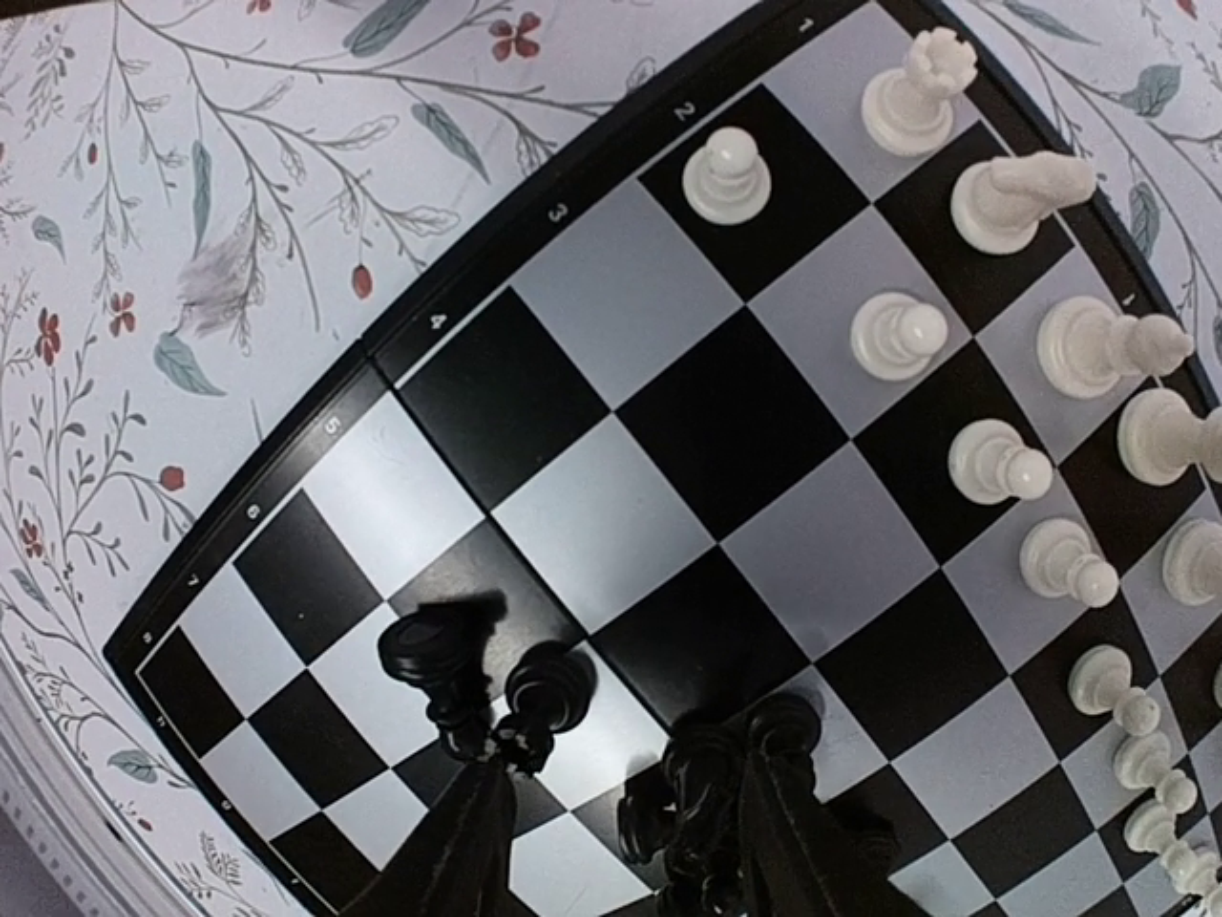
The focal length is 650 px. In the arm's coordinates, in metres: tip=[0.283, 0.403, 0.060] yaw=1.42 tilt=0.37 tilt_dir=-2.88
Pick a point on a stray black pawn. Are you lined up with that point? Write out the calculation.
Stray black pawn: pixel (430, 648)
Spot straight below the gripper: (646, 695)
Offset right in the image ≈ -0.040 m
Offset up in the image ≈ 0.013 m
Image right, in the arm's axes = (cos(yaw), sin(yaw)) = (cos(1.42), sin(1.42)) = (0.150, 0.989)
Image up, in the arm's axes = (-sin(yaw), cos(yaw)) = (-0.989, 0.150)
Move = offset right × image right + offset up × image up = -0.040 × (0.150, 0.989) + 0.013 × (-0.989, 0.150) = (-0.019, -0.038) m
Target = tip + move = (0.283, 0.403) + (-0.019, -0.038) = (0.264, 0.365) m
Distance to move = √((-0.019)² + (-0.038)²) = 0.042 m
Lined up (within 0.02 m)? 0.042 ≥ 0.02, so no
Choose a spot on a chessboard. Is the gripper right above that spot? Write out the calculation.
Chessboard: pixel (613, 425)
Spot straight below the gripper: (646, 695)
Offset right in the image ≈ -0.005 m
Offset up in the image ≈ 0.055 m
Image right, in the arm's axes = (cos(yaw), sin(yaw)) = (cos(1.42), sin(1.42)) = (0.150, 0.989)
Image up, in the arm's axes = (-sin(yaw), cos(yaw)) = (-0.989, 0.150)
Move = offset right × image right + offset up × image up = -0.005 × (0.150, 0.989) + 0.055 × (-0.989, 0.150) = (-0.055, 0.003) m
Target = tip + move = (0.283, 0.403) + (-0.055, 0.003) = (0.228, 0.406) m
Distance to move = √((-0.055)² + 0.003²) = 0.055 m
Lined up (within 0.02 m)? 0.055 ≥ 0.02, so no
